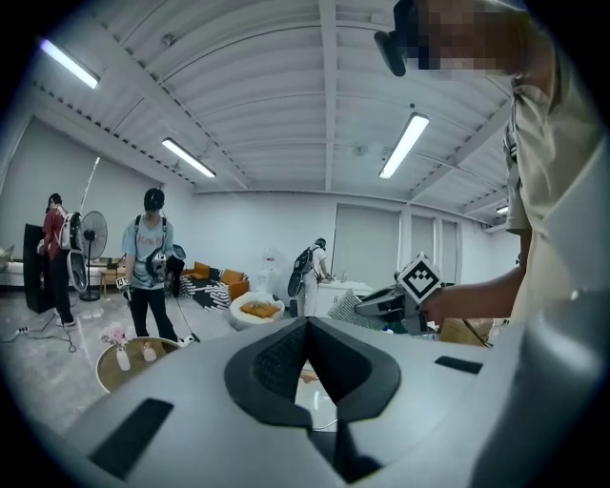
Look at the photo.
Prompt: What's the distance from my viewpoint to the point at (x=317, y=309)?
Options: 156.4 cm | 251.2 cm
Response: 251.2 cm

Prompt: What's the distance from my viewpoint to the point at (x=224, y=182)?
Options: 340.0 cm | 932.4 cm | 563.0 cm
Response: 340.0 cm

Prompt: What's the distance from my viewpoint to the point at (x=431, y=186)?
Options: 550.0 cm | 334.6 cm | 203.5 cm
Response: 203.5 cm

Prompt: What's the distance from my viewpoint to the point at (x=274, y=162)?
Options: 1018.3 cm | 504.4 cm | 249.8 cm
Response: 249.8 cm

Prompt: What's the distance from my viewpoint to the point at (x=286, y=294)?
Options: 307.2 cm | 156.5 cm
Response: 307.2 cm

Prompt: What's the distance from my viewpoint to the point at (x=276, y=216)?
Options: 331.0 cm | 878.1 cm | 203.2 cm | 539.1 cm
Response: 331.0 cm

